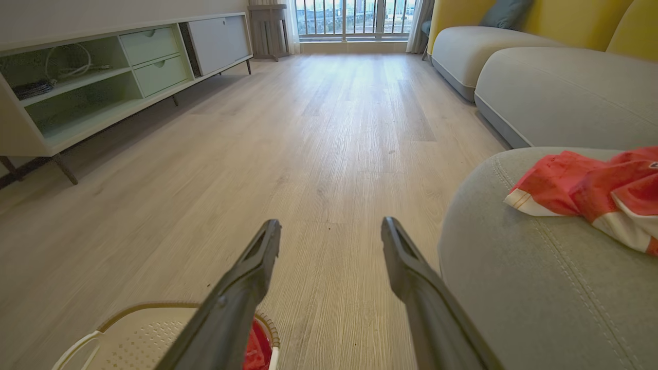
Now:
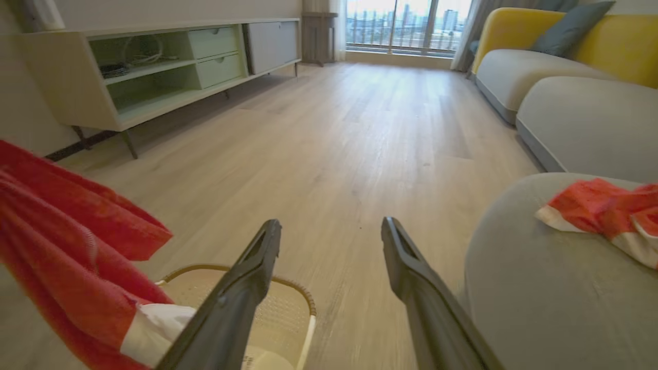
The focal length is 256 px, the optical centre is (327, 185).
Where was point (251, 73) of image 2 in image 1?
[198, 75]
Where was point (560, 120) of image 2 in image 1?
[514, 92]
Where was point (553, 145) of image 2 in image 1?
[511, 117]
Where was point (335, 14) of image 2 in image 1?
[283, 6]
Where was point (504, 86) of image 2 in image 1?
[459, 64]
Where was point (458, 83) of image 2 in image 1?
[415, 65]
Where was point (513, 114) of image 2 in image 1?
[472, 91]
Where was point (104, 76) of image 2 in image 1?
[21, 96]
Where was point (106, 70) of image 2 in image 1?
[25, 89]
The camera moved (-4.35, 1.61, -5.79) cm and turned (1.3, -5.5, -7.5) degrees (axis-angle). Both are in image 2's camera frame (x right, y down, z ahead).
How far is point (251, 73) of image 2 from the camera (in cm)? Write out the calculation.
Same point in image 1: (198, 75)
Lens distortion: small
Without the rotation = (198, 75) rotated by (-1.3, 5.5, 7.5) degrees = (243, 72)
Shift in x = 243 − 251 = -8 px, too small to triangulate
Depth ≈ 188.1 cm
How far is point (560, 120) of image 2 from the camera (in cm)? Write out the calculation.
Same point in image 1: (514, 92)
Lens distortion: small
Without the rotation = (514, 92) rotated by (-1.3, 5.5, 7.5) degrees = (564, 120)
Shift in x = 564 − 560 = 4 px, too small to triangulate
Depth ≈ 104.5 cm
